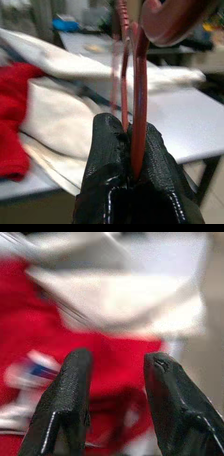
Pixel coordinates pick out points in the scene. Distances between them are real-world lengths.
Distance (the spot at <185, 292>, the spot at <48, 286>): 17.4cm
Distance (the spot at <170, 350>, the spot at <84, 426>): 16.7cm
Distance (the spot at <112, 283>, the spot at <90, 356>): 18.0cm
the spot at <90, 246> distance from viewpoint: 27.4cm
d_depth(the spot at <90, 356>, the spot at <84, 426>): 2.4cm
camera-to-spot at <185, 292> distance: 25.2cm
depth to the spot at <48, 286>: 22.2cm
distance from camera to the spot at <112, 283>: 25.1cm
